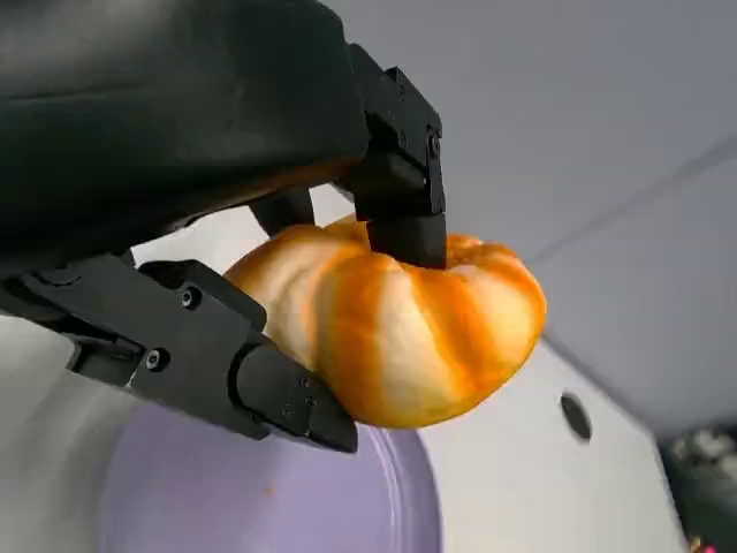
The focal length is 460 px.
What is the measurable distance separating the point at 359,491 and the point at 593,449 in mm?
328

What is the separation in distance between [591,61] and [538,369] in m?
0.310

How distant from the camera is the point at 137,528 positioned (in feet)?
0.639

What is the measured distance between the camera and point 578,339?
0.489 meters

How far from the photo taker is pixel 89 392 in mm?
216

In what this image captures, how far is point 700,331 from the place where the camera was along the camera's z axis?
435mm

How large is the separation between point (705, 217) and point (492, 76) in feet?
0.683

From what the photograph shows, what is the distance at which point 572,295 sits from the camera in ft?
1.487

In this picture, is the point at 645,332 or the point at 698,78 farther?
the point at 645,332

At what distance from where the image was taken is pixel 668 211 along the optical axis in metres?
0.370

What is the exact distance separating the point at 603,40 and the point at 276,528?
1.213ft

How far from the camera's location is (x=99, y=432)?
21.0 centimetres

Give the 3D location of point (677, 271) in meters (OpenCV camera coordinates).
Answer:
(0.271, -0.006, 0.401)

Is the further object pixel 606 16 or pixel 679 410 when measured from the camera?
pixel 679 410

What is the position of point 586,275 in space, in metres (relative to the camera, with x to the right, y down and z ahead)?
(0.204, -0.002, 0.434)

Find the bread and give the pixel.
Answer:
(397, 328)

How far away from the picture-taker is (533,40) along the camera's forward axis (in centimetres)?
32.2

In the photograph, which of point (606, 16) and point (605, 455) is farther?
point (605, 455)
